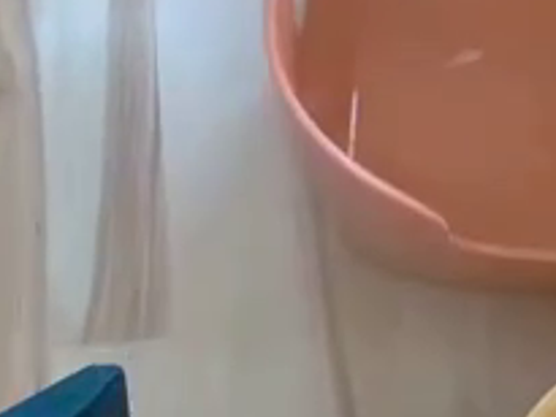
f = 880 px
Prompt: How far does the camera sit from pixel (104,201)? Report lengths in centimetres.
Response: Approximately 33.0 cm

Prompt: How far is pixel (269,88) from where the picture was taken? Report lengths in centimetres.
Response: Approximately 34.4 cm

Prompt: What's the depth of pixel (223,402) in this frame? Report lengths in centimetres.
Response: Approximately 30.1 cm

